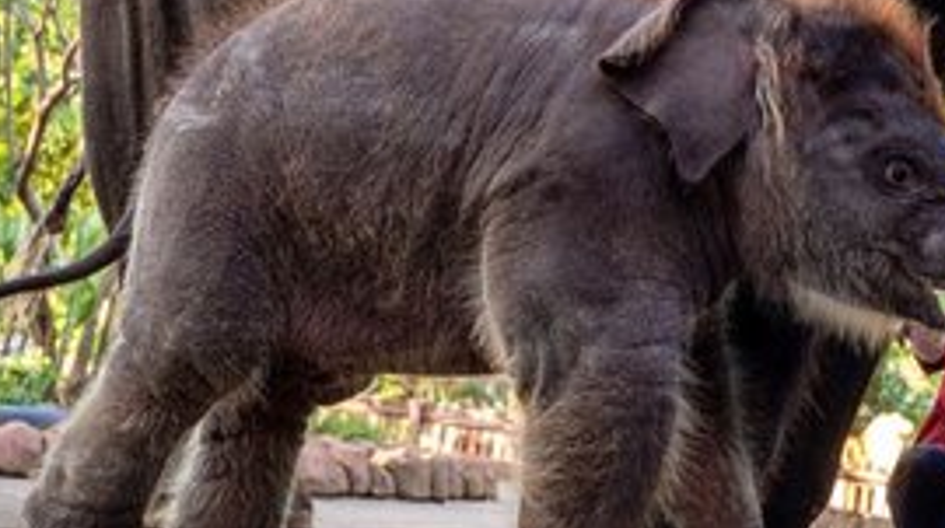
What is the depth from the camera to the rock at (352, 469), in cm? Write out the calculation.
Edge pixels: (352, 442), (352, 496)
Real size parallel to the image plane ≈ 26.0 cm
Size in pixels = 496 − 442 = 54 px
Focal length ≈ 1920 px
Depth = focal length × real size / size in pixels = 1920 × 26.0 / 54 = 924.4 cm
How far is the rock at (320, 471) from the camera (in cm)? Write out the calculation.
Edge pixels: (323, 437), (323, 497)
Real size parallel to the image plane ≈ 27.5 cm
Size in pixels = 497 − 437 = 60 px
Depth = focal length × real size / size in pixels = 1920 × 27.5 / 60 = 880.0 cm
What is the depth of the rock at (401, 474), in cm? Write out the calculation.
Edge pixels: (375, 461), (431, 461)
Real size parallel to the image plane ≈ 28.2 cm
Size in pixels = 431 − 375 = 56 px
Depth = focal length × real size / size in pixels = 1920 × 28.2 / 56 = 966.9 cm
